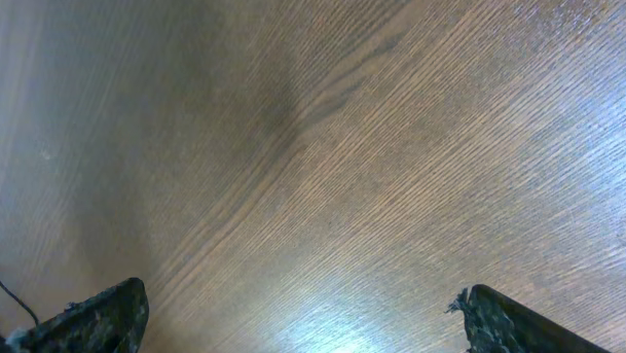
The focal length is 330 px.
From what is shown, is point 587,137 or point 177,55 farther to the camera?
point 177,55

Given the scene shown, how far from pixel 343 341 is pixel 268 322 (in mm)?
75

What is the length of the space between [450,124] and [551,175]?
66 millimetres

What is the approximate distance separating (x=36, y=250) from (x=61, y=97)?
0.242 meters

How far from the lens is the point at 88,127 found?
0.337 meters

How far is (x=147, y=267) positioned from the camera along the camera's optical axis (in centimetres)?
36.6

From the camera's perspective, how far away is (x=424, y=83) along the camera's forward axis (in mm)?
211

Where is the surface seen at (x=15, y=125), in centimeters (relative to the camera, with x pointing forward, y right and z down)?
(38.3, -34.8, -6.0)

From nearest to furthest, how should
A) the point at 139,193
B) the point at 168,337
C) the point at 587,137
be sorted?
the point at 587,137, the point at 139,193, the point at 168,337

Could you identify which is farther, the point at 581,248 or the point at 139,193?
the point at 139,193

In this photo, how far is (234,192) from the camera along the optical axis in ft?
0.956

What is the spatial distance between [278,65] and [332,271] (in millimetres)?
169

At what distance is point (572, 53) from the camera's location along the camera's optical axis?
0.181 m

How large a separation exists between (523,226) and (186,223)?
0.925ft

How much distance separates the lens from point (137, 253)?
0.367m

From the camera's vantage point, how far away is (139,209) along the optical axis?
1.130ft

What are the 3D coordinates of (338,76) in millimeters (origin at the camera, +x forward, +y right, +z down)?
(230, 18, -69)

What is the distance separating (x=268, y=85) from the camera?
0.823ft

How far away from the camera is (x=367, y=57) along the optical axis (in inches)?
8.64

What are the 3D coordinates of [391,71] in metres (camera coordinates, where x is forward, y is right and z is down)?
(0.217, 0.051, -0.068)

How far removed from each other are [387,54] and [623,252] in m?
0.186

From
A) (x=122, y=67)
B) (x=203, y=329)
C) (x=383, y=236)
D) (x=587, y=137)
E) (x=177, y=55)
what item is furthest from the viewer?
(x=203, y=329)

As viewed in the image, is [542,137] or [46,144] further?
[46,144]
